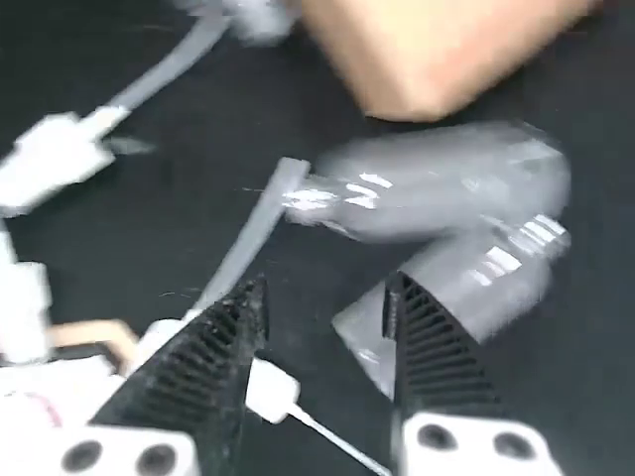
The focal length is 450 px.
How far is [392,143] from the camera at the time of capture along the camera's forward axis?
20.8cm

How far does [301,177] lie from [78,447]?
0.147 meters

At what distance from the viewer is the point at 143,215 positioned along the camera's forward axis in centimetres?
19.6

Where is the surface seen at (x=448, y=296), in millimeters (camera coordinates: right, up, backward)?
(64, -30, -211)

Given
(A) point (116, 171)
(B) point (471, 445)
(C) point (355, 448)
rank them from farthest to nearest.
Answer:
(C) point (355, 448) > (A) point (116, 171) > (B) point (471, 445)

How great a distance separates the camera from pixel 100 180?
0.190 meters

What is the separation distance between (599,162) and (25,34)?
26.8 cm

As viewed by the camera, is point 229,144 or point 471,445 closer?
point 471,445

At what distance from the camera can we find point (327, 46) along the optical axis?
7.50 inches

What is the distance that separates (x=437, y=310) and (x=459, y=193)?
8.9 centimetres

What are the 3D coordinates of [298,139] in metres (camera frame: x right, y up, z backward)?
(-0.006, 0.041, -0.200)

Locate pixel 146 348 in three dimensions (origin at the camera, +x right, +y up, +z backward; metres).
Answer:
(-0.077, -0.055, -0.211)

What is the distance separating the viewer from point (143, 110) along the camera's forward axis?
0.187 m

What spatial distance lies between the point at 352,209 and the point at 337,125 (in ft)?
0.137

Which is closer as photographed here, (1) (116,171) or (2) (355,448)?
(1) (116,171)

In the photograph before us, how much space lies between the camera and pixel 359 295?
0.223 metres

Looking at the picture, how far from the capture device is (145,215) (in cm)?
19.6

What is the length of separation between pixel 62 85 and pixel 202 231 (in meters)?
0.080

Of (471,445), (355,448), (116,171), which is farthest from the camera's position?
(355,448)

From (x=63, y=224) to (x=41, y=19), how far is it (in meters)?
0.081

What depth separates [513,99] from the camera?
0.706 feet

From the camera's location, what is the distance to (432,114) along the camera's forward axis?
6.06 inches

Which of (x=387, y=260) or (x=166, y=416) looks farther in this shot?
(x=387, y=260)
